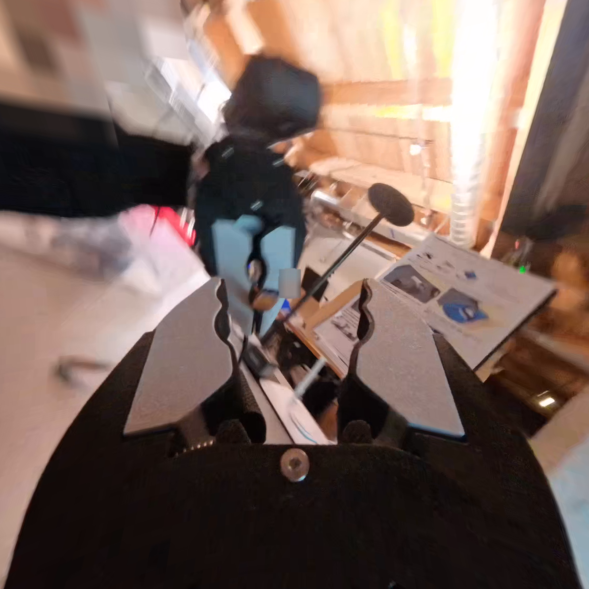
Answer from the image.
Is the distance from the camera to the spot at column 390, row 340 smaller than the distance from the camera to the spot at column 59, row 328? Return a boolean.

true

distance camera the spot at column 504, row 309
Round it. Spell it out.

fifty centimetres

i need the depth for the spot at column 587, row 64
Round it. Spell it out.

one hundred thirty centimetres

Tell me the distance from the viewpoint to the spot at column 3, row 543. Round it. Spell it out.

thirteen centimetres

Depth of the spot at column 39, row 222 from the viewer? Round it. Spell it out.

thirty-two centimetres

What's the depth of the spot at column 221, row 222 in this frame? Round it. Spell it out.

eighteen centimetres

Work out how far the spot at column 504, row 309 is from the spot at column 587, row 64. Round it. Spell it out.

one hundred eighty-five centimetres

Straight-line distance, the spot at column 59, row 328 to the spot at column 39, row 222? Round it. Spell it out.

seventeen centimetres

